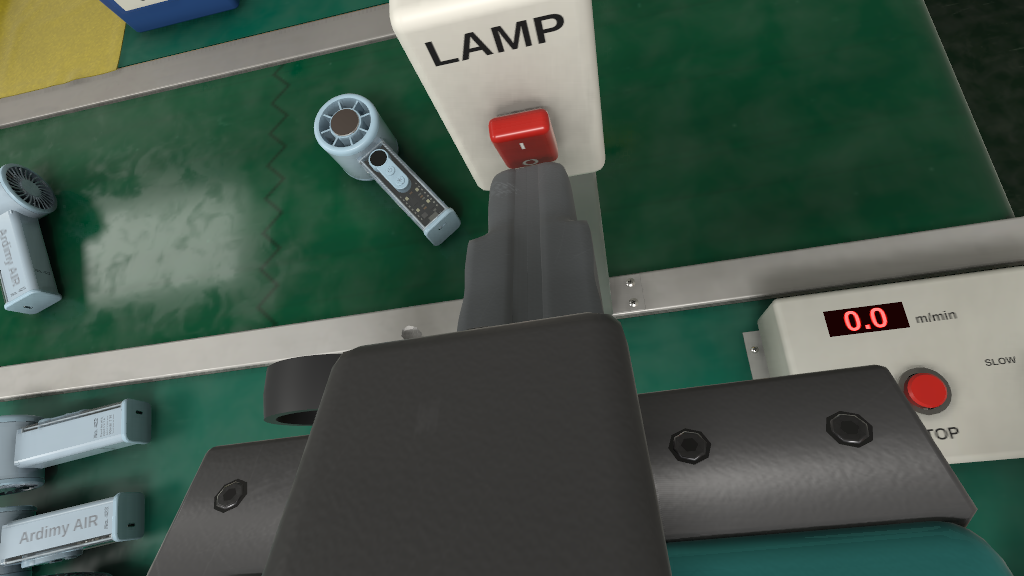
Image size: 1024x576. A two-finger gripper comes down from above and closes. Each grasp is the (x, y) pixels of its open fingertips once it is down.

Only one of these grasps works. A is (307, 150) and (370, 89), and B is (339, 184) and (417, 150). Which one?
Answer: B

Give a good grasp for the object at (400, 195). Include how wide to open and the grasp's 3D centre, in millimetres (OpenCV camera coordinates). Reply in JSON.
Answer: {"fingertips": [[370, 192], [411, 153]], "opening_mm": 53, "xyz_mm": [-114, -108, 526]}

